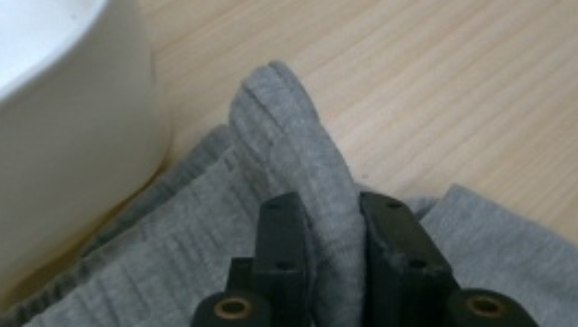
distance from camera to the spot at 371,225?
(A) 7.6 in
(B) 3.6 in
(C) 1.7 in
(B) 3.6 in
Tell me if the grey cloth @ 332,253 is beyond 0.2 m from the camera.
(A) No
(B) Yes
(A) No
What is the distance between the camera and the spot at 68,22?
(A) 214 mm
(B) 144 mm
(A) 214 mm
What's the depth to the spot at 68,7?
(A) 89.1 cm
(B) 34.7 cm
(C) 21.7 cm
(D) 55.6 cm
(C) 21.7 cm
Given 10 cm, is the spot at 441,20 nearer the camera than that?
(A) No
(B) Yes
(A) No
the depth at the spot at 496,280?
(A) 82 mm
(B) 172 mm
(B) 172 mm
